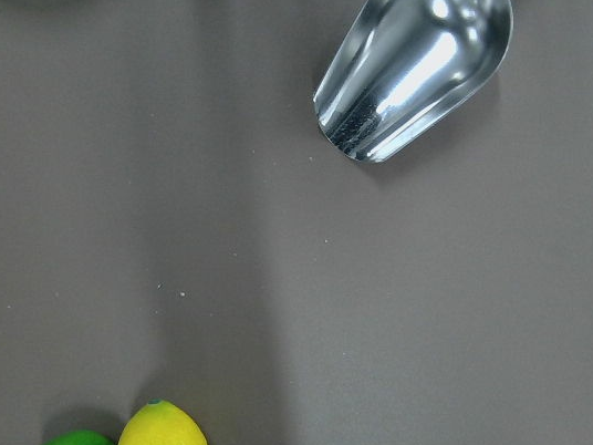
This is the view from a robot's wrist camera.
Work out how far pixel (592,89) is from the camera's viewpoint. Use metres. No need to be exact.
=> 0.37 m
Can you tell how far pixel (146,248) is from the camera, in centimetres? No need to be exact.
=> 40 cm
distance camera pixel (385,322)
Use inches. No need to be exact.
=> 15 in
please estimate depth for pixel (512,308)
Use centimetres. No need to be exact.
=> 37 cm
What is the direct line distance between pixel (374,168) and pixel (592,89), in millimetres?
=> 166 mm
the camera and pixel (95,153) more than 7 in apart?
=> yes
